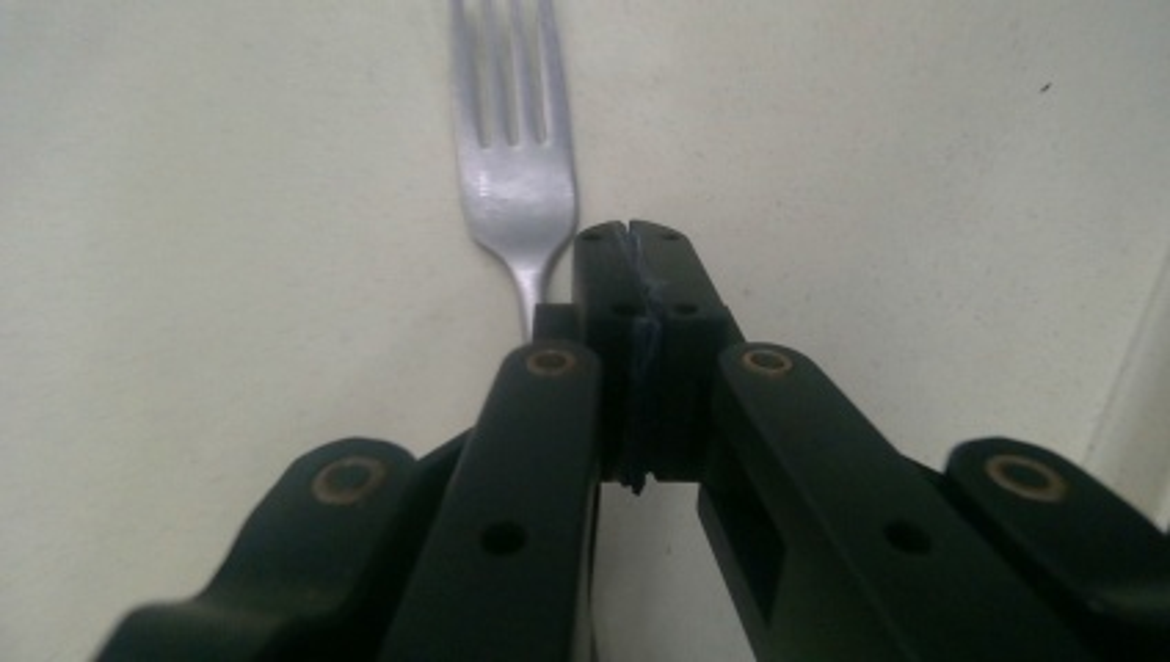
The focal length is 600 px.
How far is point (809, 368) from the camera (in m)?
0.079
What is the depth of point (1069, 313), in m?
0.135
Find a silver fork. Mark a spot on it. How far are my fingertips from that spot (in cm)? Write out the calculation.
Where the fingertips would meet: pixel (611, 305), depth ≈ 10.8 cm
Silver fork: pixel (514, 142), depth ≈ 12.4 cm
Ahead = object depth - fingertip depth = 12.4 - 10.8 = 1.6 cm
Right of the fingertips ≈ -1.9 cm
Down from the fingertips ≈ -3.5 cm
Straight-line distance = √(ahead² + right² + down²) = √(1.6² + (-1.9)² + (-3.5)²) = 4.3 cm
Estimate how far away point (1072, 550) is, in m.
0.054
